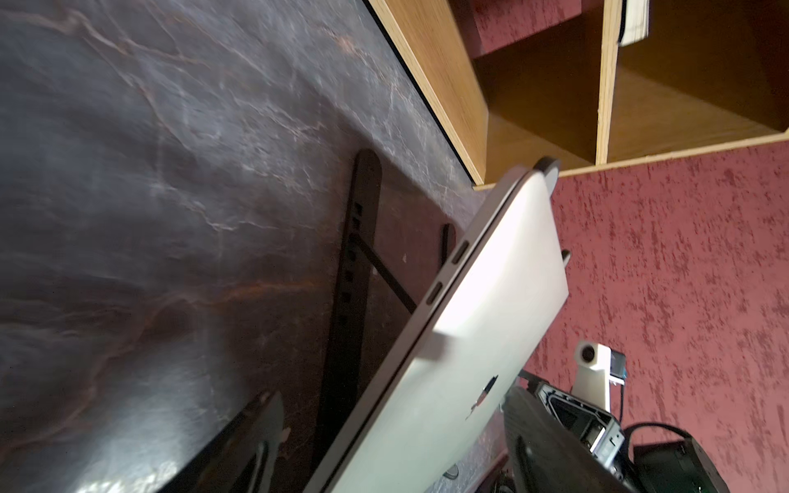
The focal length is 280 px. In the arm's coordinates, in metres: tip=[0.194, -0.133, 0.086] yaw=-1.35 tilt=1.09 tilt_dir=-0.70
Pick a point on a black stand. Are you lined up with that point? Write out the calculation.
Black stand: pixel (357, 254)
Going straight down, the gripper lands at: (392, 400)
Offset right in the picture ≈ 0.070 m (measured in the arm's xy plane; from this camera angle, the point appears left of the landing spot)
Offset up in the picture ≈ 0.055 m
Picture right, in the arm's axes = (cos(yaw), sin(yaw)) = (cos(-1.35), sin(-1.35)) = (0.219, -0.976)
Picture up, in the arm's axes = (-sin(yaw), cos(yaw)) = (0.976, 0.219)
Move = offset right · picture right + offset up · picture up = 0.070 · (0.219, -0.976) + 0.055 · (0.976, 0.219) = (0.069, -0.056) m
Goal = tip + move = (0.194, -0.133) + (0.069, -0.056) = (0.263, -0.189) m
Length of the move = √(0.069² + (-0.056)²) = 0.089 m
Lined up (within 0.02 m)? 0.089 ≥ 0.02, so no
